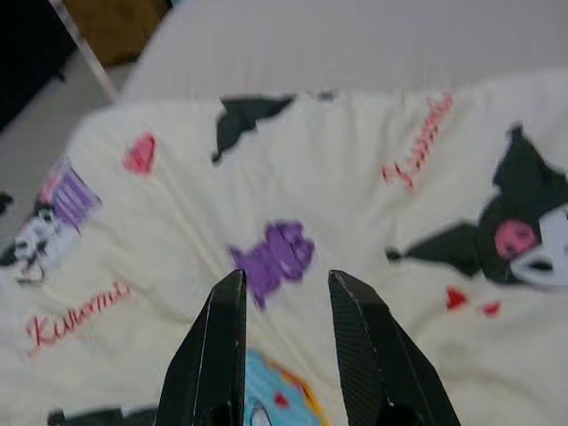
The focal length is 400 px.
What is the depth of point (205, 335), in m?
0.081
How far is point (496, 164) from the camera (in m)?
0.461
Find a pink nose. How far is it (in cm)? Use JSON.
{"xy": [514, 238], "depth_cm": 41.6}
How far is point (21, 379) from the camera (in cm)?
44.7
